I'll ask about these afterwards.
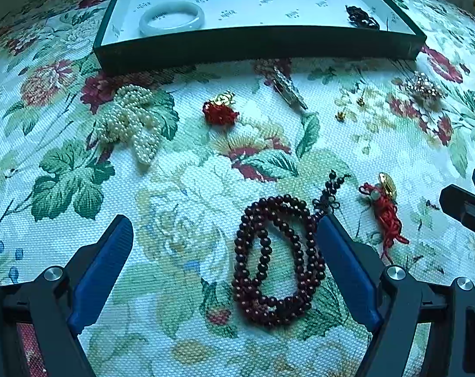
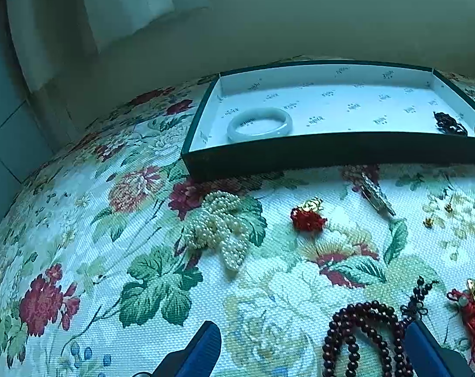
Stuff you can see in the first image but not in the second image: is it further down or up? down
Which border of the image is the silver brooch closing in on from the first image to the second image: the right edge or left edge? right edge
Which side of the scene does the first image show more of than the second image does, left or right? right
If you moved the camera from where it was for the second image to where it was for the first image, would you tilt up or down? down
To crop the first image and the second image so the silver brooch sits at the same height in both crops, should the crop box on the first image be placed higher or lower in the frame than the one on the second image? higher
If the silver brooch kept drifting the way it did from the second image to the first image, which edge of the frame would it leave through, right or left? left
